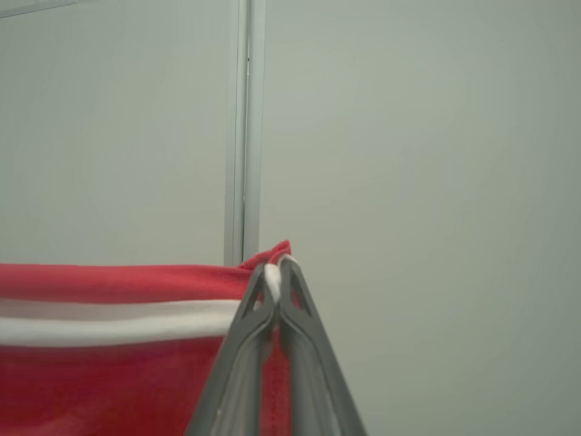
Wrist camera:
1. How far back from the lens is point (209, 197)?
605 mm or so.
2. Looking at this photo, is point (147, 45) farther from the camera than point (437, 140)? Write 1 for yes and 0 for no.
1
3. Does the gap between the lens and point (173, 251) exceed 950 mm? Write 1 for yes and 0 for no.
0
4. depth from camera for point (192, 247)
About 600 mm.
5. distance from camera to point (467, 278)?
Close to 531 mm.
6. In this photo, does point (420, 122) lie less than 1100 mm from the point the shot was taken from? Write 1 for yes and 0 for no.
1
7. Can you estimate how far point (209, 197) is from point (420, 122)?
About 421 mm.
